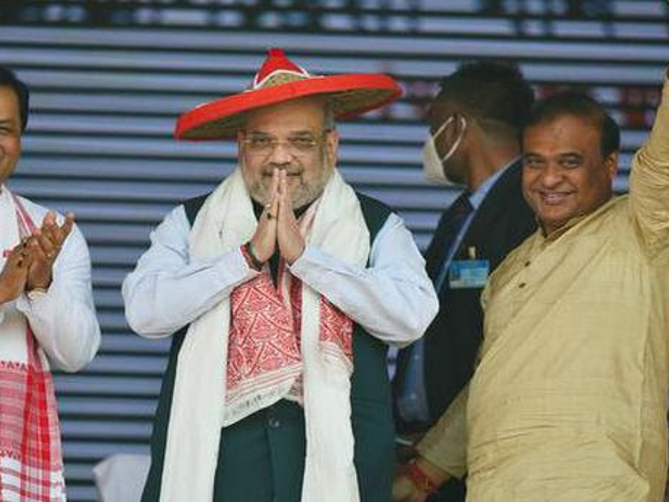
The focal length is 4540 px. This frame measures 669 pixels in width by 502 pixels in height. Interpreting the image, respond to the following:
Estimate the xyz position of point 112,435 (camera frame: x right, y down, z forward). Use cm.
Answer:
(-88, 73, 1797)

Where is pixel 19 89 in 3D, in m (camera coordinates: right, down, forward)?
(-0.93, -0.48, 13.36)

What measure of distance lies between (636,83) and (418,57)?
2.87 feet

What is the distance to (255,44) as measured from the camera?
59.4 feet

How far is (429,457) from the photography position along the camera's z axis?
530 inches

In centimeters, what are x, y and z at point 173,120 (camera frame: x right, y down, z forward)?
(-64, -52, 1809)

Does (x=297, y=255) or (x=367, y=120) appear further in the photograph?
(x=367, y=120)

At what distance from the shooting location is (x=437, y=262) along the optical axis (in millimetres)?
14649

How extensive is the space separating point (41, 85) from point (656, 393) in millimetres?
6202

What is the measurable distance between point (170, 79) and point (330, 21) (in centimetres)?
68

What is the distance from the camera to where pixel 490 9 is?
1809 centimetres

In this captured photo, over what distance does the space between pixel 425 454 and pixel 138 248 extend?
477 centimetres

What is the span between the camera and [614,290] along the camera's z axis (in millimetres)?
12368

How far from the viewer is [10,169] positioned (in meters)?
13.3

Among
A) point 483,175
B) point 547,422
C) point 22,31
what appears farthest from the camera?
point 22,31

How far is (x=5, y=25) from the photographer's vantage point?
1803 centimetres

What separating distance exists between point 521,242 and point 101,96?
164 inches

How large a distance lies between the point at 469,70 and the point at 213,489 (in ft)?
10.5

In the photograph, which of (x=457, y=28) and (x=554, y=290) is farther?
(x=457, y=28)

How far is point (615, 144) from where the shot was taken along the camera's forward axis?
1302 cm

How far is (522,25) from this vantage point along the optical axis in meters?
18.1

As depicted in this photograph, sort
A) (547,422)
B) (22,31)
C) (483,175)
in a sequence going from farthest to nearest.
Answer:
(22,31), (483,175), (547,422)

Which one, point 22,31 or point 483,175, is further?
point 22,31
